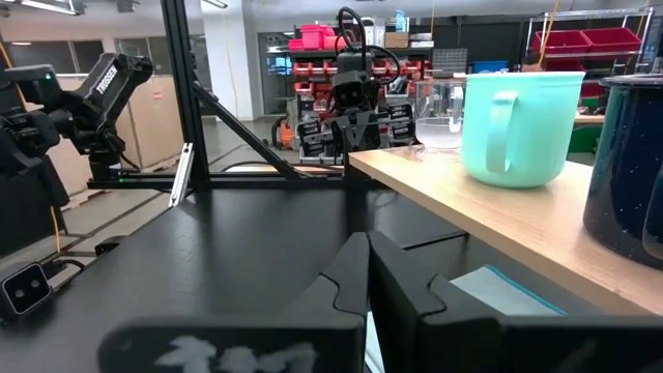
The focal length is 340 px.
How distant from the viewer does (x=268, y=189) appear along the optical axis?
754 millimetres

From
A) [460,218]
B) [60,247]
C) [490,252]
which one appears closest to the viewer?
[460,218]

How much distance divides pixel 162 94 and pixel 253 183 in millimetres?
3209

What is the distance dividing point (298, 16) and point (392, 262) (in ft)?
16.004

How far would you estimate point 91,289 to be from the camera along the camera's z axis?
412 millimetres

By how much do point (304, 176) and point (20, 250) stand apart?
2.259 m

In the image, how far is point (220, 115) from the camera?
0.726 meters

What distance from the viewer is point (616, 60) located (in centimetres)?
301.5

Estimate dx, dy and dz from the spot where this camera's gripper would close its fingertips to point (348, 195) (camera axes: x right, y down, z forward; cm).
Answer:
(2.3, -0.2, 59.9)

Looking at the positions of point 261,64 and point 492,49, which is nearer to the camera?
point 492,49

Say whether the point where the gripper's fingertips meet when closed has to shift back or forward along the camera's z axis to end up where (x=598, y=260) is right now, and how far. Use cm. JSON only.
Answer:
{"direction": "forward", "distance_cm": 6.4}

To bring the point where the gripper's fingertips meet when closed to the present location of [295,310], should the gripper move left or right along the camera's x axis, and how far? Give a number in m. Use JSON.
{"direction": "left", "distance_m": 0.017}

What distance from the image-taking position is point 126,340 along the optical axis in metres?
0.034

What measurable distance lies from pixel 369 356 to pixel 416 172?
179mm

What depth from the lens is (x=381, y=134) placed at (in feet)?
1.763

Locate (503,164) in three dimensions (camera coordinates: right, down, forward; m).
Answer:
(0.125, -0.017, 0.244)

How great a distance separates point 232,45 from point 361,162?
15.438ft

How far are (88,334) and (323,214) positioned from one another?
0.376 metres

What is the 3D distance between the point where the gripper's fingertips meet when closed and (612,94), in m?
0.162

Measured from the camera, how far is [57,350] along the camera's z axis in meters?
0.321

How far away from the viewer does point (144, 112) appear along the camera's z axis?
3.257 meters

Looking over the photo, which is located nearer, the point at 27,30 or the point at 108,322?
the point at 108,322

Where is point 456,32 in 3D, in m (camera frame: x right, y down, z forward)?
(1.372, -1.720, 3.693)

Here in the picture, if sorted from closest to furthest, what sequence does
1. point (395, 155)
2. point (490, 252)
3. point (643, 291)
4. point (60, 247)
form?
point (643, 291) < point (395, 155) < point (490, 252) < point (60, 247)

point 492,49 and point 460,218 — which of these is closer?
point 460,218

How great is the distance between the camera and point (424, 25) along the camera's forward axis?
3.895 m

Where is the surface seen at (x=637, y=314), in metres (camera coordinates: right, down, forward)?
(0.131, 0.054, 0.142)
